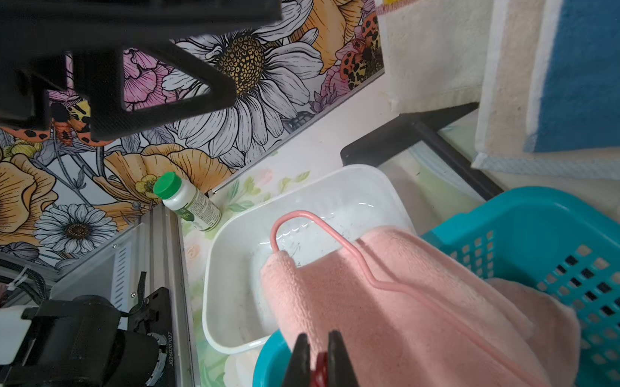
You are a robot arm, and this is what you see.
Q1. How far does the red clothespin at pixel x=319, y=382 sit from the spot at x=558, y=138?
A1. Roughly 0.183 m

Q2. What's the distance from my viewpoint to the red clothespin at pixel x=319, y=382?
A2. Roughly 0.079 m

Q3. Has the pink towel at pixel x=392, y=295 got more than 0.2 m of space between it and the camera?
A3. No

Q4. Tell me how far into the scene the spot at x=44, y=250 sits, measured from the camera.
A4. Roughly 0.513 m

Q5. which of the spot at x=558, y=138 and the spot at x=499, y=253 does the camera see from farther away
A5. The spot at x=499, y=253

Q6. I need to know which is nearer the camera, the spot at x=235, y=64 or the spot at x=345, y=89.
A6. The spot at x=235, y=64

